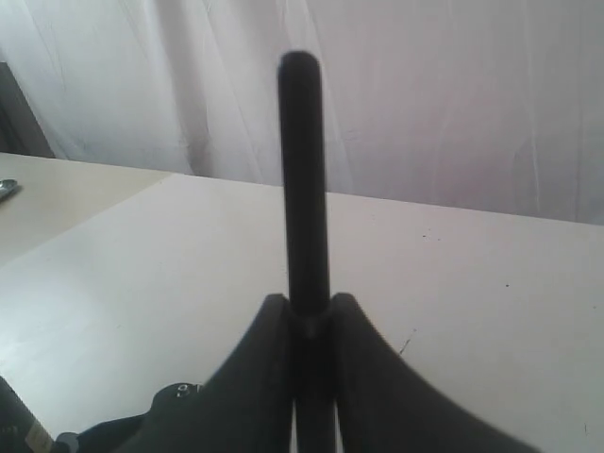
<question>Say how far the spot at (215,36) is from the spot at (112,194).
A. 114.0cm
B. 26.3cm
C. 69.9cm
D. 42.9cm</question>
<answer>D</answer>
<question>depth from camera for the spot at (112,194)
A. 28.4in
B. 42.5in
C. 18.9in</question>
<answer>B</answer>
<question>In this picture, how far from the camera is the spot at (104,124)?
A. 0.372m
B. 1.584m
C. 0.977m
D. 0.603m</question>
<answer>B</answer>
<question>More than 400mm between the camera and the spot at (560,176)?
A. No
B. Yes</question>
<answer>B</answer>
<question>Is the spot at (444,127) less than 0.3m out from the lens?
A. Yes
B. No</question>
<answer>B</answer>
